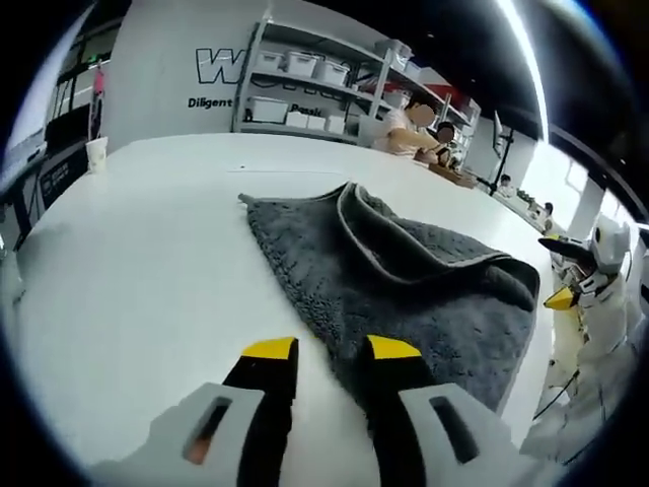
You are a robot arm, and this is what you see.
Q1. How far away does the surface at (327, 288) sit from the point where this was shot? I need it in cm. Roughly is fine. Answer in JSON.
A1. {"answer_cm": 17}

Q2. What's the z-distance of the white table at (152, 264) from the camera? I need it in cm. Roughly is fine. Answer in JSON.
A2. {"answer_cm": 15}

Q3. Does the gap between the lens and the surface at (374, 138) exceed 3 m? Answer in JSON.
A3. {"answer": false}

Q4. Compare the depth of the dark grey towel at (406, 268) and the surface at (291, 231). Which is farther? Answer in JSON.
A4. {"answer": "surface at (291, 231)"}

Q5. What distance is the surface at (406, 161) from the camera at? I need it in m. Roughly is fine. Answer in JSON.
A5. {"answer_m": 1.17}

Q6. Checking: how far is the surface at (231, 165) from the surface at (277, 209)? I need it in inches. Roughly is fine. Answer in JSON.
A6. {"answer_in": 10}

